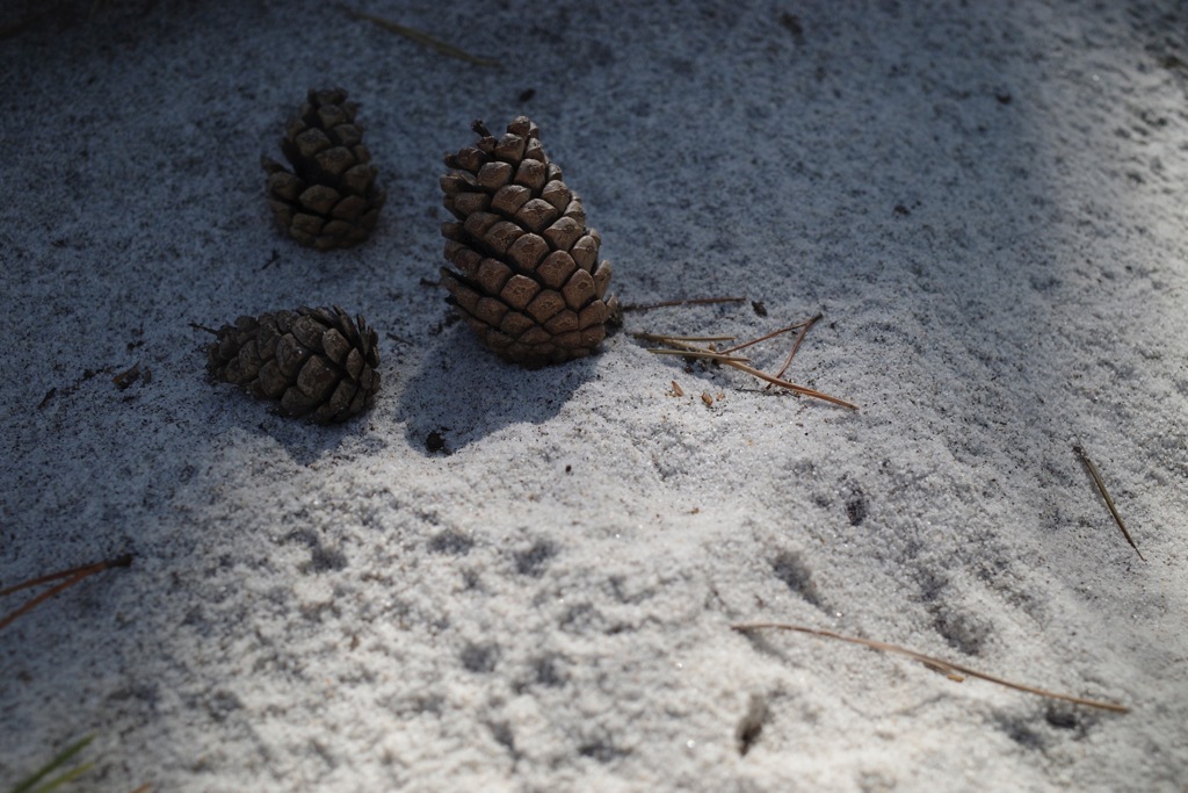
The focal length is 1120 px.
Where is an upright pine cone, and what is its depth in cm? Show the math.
Pixel: (522, 251)
Opposite edges: (479, 122), (557, 362)
Size in pixels = sqrt((557 - 479)**2 + (362 - 122)**2) = 252 px
Real size ~ 5.7 cm
Distance = focal length * real size / size in pixels = 1120 * 5.7 / 252 = 25.3 cm
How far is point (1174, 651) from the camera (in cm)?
22.8
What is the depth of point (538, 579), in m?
0.222
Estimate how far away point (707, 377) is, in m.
0.267
